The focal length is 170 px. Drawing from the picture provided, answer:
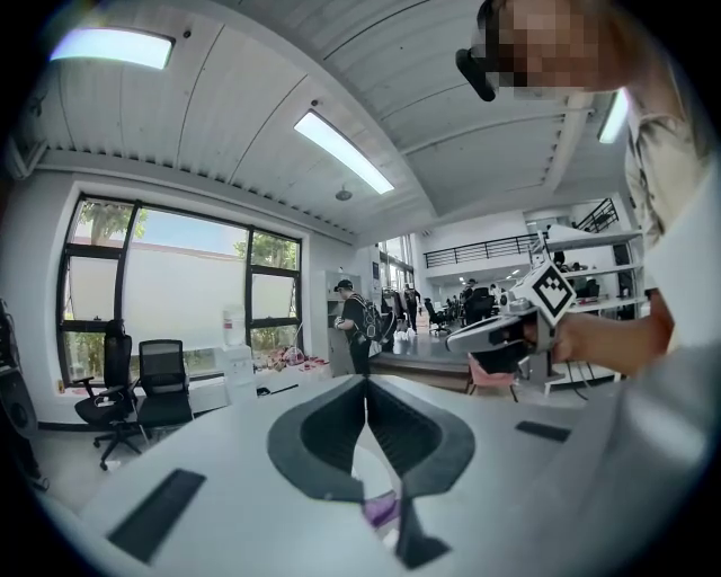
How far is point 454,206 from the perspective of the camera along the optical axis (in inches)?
98.29

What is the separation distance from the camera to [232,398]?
142.2cm

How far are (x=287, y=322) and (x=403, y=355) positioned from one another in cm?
227.8

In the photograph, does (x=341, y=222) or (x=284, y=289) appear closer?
(x=284, y=289)

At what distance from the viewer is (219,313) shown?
1.935 metres

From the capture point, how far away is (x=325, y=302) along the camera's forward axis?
254.9 centimetres

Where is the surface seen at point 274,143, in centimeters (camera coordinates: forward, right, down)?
(130.3, -90.7, -152.0)

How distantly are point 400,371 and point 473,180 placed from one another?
3208mm

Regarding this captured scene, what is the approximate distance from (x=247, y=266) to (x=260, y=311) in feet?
2.402

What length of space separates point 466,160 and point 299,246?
3.004 meters

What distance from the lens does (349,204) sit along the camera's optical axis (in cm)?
260.2

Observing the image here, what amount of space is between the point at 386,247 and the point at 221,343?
4.705m

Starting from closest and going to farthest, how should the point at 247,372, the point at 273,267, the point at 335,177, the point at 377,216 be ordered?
1. the point at 247,372
2. the point at 335,177
3. the point at 273,267
4. the point at 377,216

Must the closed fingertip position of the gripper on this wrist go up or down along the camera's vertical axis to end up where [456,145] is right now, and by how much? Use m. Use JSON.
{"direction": "up", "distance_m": 1.660}

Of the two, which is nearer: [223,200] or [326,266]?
[223,200]

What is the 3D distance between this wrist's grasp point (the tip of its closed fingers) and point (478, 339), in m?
0.175

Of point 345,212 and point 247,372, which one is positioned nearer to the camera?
point 247,372

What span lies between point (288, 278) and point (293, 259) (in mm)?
383

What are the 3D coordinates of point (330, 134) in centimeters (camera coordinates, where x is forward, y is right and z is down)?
(101.0, -24.1, -119.3)

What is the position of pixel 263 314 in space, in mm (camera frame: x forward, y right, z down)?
(2464, -1581, 388)

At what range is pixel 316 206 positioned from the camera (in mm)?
2600

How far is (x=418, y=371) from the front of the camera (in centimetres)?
255.8

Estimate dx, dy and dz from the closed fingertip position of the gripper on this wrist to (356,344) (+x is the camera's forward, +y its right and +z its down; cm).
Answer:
(190.8, -7.8, 60.4)

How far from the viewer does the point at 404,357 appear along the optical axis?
9.996 feet

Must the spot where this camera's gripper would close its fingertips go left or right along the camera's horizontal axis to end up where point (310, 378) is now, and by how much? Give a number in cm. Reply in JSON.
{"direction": "left", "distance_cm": 69.0}

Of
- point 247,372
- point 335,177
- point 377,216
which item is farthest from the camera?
point 377,216

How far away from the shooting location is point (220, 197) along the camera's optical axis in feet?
5.494
